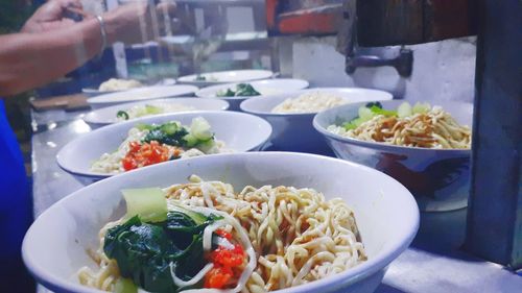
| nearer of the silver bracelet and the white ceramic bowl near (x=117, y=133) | The white ceramic bowl |
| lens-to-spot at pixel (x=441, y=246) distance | 0.384 metres |
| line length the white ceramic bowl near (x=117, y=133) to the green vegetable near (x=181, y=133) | 0.072 metres |
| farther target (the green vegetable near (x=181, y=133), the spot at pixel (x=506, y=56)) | The green vegetable near (x=181, y=133) |
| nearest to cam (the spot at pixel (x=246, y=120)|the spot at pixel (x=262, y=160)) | The spot at pixel (x=262, y=160) |
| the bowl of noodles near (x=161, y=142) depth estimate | 0.501 metres |
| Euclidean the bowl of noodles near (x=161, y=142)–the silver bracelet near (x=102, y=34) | 0.333 metres |
